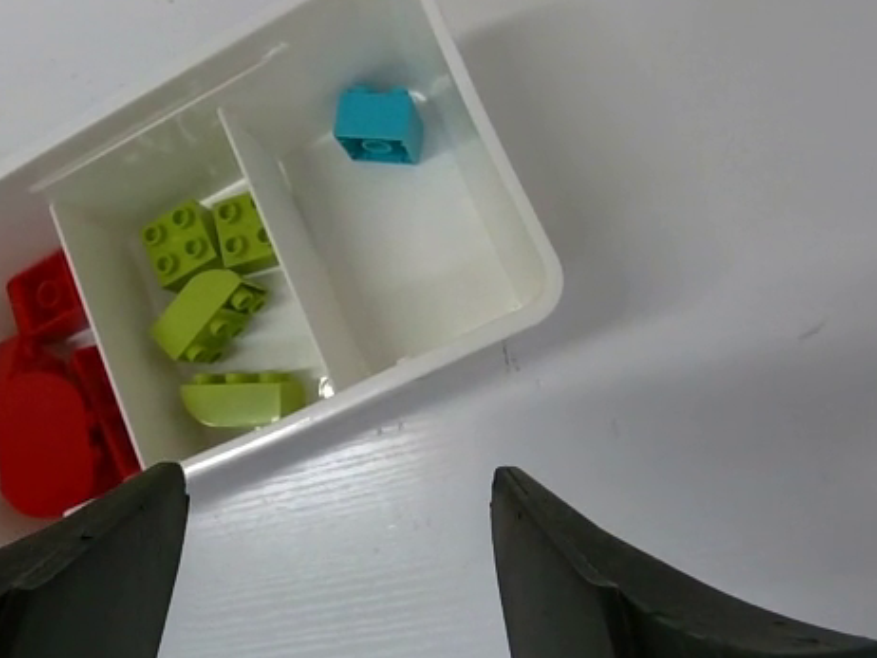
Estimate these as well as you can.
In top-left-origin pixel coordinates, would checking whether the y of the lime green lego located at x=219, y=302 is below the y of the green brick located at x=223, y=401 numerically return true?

yes

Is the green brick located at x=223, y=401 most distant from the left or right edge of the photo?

right

